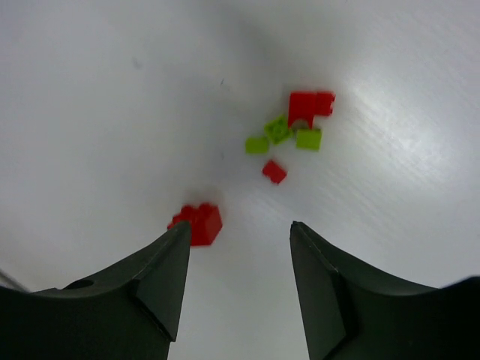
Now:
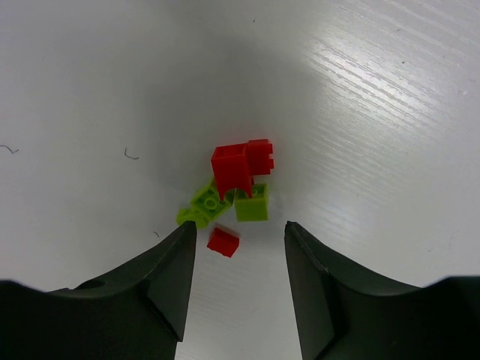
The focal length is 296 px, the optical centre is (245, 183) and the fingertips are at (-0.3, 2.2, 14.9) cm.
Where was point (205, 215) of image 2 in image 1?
[270, 141]
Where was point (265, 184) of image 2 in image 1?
[321, 127]
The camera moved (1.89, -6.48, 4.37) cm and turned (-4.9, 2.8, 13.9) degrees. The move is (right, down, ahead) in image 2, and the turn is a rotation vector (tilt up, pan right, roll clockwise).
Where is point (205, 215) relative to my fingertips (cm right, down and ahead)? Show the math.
In image 1: (270, 141)
Lens distortion: small
Corrected for the turn = (270, 141) rotated by (4.9, -2.8, -13.9) degrees = (242, 112)
Parallax in y = 112 − 215 = -103 px
Pixels from centre = 112 − 183 = -71 px
Depth = (focal length × move down − pixels from centre × move ahead) / parallax = (296 × (-6.48) − (-71) × 4.37) / (-103) = (-1918.08 − (-310.27)) / (-103) = -1607.81 / (-103) = 15.6 cm
Right of the camera = (x − centre x) × depth / focal length = (205 − 245) × 15.6 / 296 = -2.1 cm
Down from the camera = (y − centre y) × depth / focal length = (215 − 183) × 15.6 / 296 = 1.7 cm
Offset = (right, down, depth) − fingertips = (-2.1, 1.7, 15.6) − (-0.3, 2.2, 14.9) = (-1.8, -0.5, 0.7) cm
Is that point where the fingertips would close? maybe
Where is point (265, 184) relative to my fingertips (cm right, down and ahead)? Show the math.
In image 1: (321, 127)
Lens distortion: small
Corrected for the turn = (321, 127) rotated by (4.9, -2.8, -13.9) degrees = (289, 86)
Parallax in y = 86 − 184 = -98 px
Pixels from centre = 86 − 183 = -97 px
Depth = (focal length × move down − pixels from centre × move ahead) / parallax = (296 × (-6.48) − (-97) × 4.37) / (-98) = (-1918.08 − (-423.89)) / (-98) = -1494.19 / (-98) = 15.2 cm
Right of the camera = (x − centre x) × depth / focal length = (265 − 245) × 15.2 / 296 = 1.0 cm
Down from the camera = (y − centre y) × depth / focal length = (184 − 183) × 15.2 / 296 = 0.1 cm
Offset = (right, down, depth) − fingertips = (1.0, 0.1, 15.2) − (-0.3, 2.2, 14.9) = (1.3, -2.1, 0.3) cm
Is that point where the fingertips would close? no
